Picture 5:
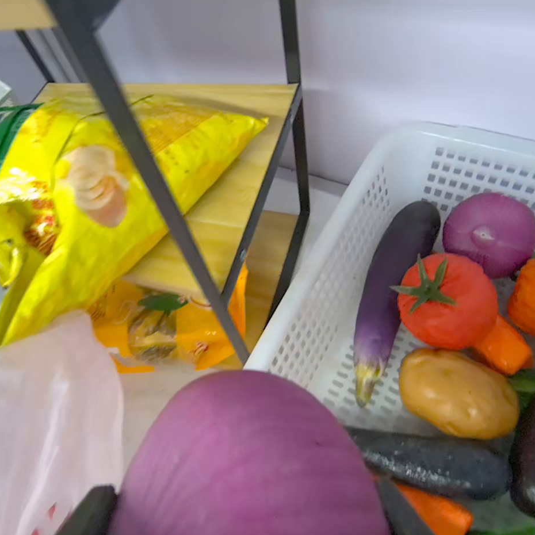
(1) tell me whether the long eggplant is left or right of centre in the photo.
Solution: right
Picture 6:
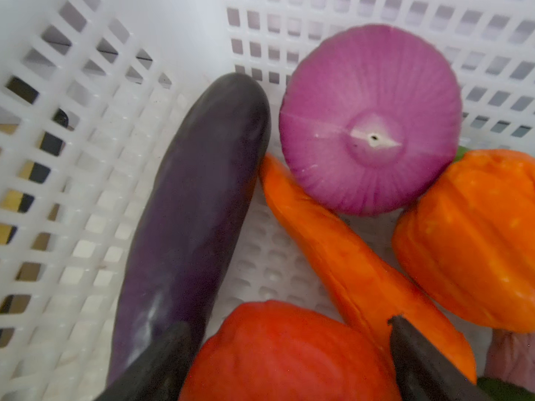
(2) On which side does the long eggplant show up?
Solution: left
